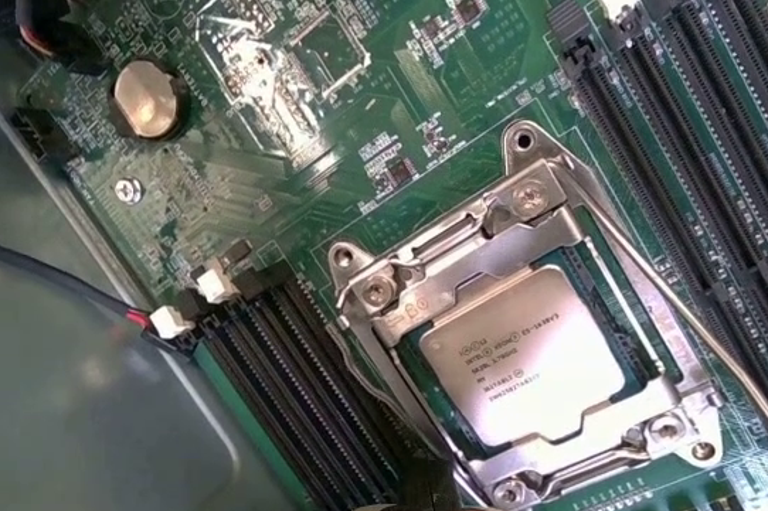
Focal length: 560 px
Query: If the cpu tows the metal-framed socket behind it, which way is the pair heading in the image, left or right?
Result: right
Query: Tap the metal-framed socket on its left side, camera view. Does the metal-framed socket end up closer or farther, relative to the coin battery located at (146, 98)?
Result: farther
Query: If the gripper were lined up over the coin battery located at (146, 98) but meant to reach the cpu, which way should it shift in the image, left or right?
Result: right
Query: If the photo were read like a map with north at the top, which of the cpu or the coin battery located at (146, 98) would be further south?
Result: the cpu
